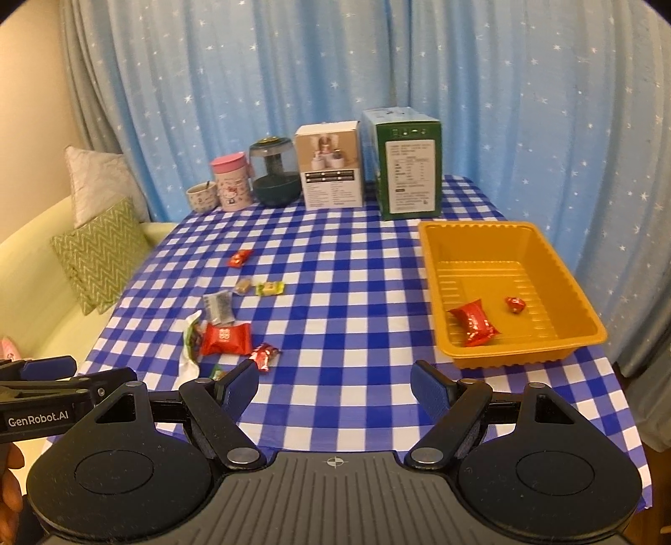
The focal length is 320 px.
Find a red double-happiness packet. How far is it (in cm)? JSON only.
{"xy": [229, 339], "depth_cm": 39.1}
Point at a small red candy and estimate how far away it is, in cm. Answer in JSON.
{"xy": [472, 317], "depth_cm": 35.8}
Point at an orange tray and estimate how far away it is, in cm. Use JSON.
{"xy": [490, 262], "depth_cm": 48.2}
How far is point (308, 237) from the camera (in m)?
0.60
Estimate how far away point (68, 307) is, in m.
1.02
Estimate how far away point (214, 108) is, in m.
0.91
